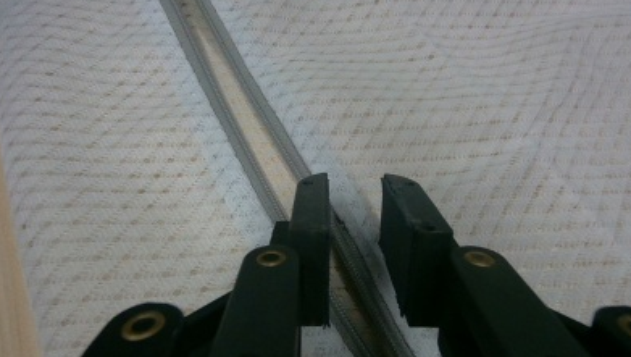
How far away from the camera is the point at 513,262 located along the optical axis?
106mm

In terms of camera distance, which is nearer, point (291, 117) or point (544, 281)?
point (544, 281)

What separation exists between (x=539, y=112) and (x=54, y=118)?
180 millimetres

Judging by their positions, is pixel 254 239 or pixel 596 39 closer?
pixel 254 239

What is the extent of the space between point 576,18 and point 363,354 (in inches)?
6.21

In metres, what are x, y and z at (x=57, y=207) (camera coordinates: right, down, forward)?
(-0.087, 0.010, 0.119)

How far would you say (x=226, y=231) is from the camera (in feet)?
0.37

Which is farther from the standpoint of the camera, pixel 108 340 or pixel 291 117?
pixel 291 117

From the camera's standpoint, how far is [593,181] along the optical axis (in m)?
0.12

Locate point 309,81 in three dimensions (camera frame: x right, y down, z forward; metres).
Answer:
(-0.002, -0.037, 0.135)

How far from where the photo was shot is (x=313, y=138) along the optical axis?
0.12m

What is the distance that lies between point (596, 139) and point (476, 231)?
0.06 metres

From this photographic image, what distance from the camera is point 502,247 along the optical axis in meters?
0.11

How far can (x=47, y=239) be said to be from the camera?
11.5 centimetres

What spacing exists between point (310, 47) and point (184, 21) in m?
0.06

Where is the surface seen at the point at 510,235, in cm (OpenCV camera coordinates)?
(6.2, 1.8, 10.9)

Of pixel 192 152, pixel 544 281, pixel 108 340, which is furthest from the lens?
pixel 192 152

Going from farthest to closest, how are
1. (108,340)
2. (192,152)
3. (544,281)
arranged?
(192,152) > (544,281) > (108,340)

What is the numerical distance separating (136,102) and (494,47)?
142 mm

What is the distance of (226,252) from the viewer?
0.11 metres

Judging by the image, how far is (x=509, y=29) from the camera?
0.14 meters

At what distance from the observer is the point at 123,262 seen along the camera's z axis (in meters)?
0.11
